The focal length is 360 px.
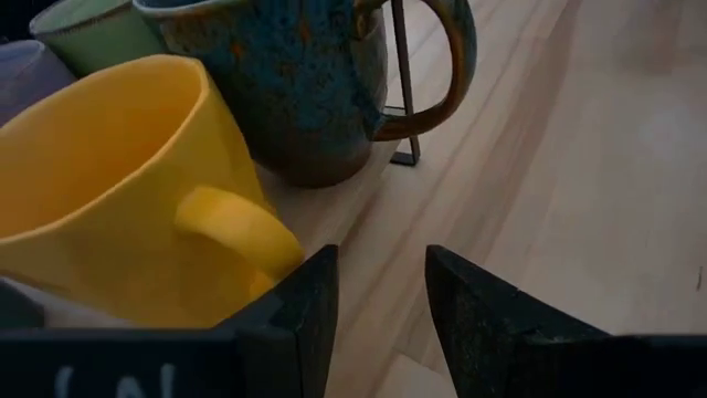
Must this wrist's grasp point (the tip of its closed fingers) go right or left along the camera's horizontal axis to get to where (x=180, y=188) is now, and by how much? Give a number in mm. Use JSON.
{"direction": "left", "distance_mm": 58}

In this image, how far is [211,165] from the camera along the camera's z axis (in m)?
0.105

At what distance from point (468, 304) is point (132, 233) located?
8.5 centimetres

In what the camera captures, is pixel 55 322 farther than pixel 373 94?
Yes

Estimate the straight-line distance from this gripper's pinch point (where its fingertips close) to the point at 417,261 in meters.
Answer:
0.110

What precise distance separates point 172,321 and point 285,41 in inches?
4.15

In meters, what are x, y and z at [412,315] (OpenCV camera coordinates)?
(0.031, 0.062, 0.195)

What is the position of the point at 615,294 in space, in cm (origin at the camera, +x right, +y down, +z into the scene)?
(13.0, 4.6, 17.8)

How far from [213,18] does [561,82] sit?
27.3cm

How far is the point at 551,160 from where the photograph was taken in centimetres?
23.9

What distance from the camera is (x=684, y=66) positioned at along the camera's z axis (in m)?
0.265

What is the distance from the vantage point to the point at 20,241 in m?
0.083

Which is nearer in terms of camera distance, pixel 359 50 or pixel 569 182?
pixel 359 50

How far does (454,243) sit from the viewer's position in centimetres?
21.7

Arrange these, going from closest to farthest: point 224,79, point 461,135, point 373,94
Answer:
point 224,79 → point 373,94 → point 461,135

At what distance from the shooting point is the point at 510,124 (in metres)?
0.270

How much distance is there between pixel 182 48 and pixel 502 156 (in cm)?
20.7

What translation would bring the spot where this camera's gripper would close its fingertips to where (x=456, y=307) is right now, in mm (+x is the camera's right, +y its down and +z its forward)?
(13, 5, -27)

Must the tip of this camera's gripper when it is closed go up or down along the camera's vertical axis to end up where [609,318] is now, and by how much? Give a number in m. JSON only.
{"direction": "down", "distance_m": 0.037}

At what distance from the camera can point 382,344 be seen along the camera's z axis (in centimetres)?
18.9

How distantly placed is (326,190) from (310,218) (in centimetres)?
2.0

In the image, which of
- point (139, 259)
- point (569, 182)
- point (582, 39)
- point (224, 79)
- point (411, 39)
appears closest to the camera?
point (139, 259)

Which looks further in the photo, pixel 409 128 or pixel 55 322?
pixel 55 322

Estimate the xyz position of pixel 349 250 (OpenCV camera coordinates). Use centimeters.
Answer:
(-0.4, 3.1, 23.2)

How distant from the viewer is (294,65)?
0.439 ft

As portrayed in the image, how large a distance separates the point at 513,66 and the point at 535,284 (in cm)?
20.9

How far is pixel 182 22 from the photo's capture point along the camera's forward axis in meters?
0.123
